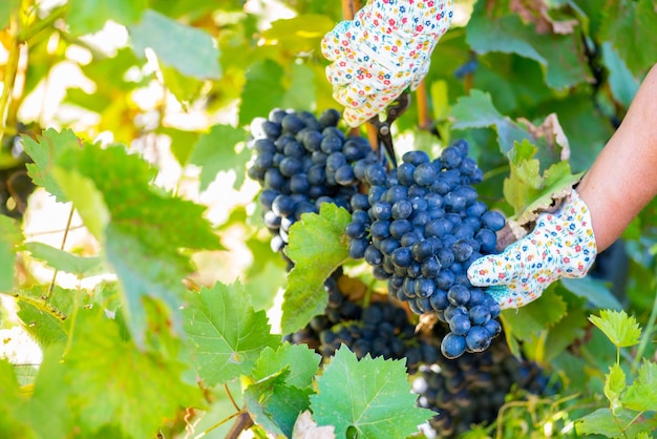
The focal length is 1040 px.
**Question:** How far into the scene is the green grape leaf at (135, 227), counting from the camera?
**Answer:** approx. 29.6 inches

**Question:** distance camera the floral patterned glove at (539, 256)
**Answer:** approx. 37.9 inches

**Question:** Depth to the spot at (420, 271), please.
**Answer:** approx. 36.9 inches

**Question:** How far off is the floral patterned glove at (539, 256) from the green grape leaf at (135, 227)?
**Answer:** approx. 15.6 inches

**Question:** How far from the camera would you say the bunch of dark grapes at (430, 239) is?
**Answer:** approx. 36.7 inches

